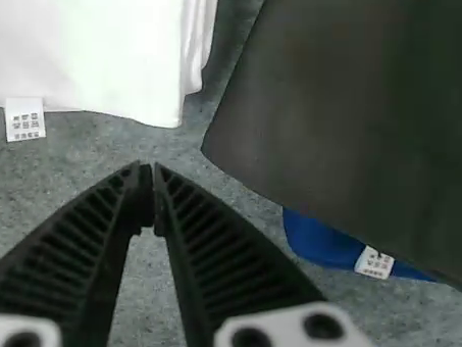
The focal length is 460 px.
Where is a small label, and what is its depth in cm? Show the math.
Location: (23, 112)
Edges: (5, 120), (43, 117)
Size in the image = √((43 - 5)² + (120 - 117)²) = 38 px
Real size ≈ 1.7 cm
Depth = focal length · real size / size in the image = 460 · 1.7 / 38 = 20.6 cm
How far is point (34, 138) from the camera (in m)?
0.21
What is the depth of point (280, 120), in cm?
17.1
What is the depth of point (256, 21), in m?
0.17
